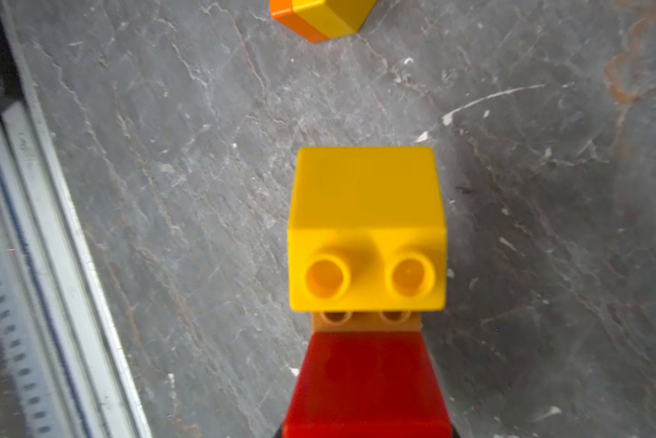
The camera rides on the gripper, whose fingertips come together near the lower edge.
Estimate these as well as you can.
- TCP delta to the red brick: Left by 0.2 centimetres, then up by 2.5 centimetres, then back by 0.8 centimetres
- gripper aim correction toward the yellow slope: Left by 0.2 centimetres, then up by 5.3 centimetres
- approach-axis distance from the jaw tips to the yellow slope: 1.2 centimetres
